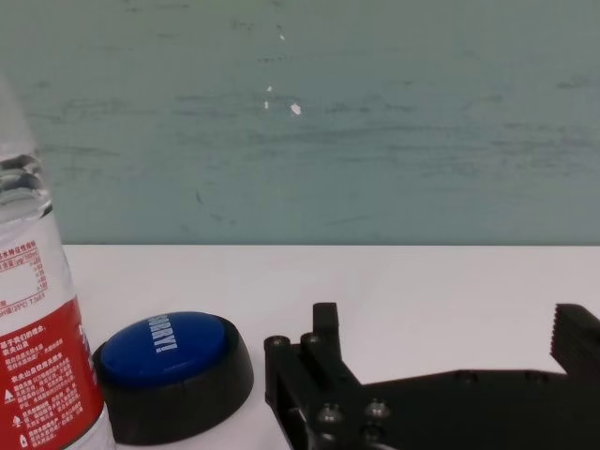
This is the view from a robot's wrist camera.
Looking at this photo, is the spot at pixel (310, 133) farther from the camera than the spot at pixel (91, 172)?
nope
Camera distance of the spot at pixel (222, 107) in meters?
approx. 0.500 meters
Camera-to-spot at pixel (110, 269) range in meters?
approx. 0.514 meters
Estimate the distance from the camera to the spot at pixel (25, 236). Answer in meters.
approx. 0.203 meters
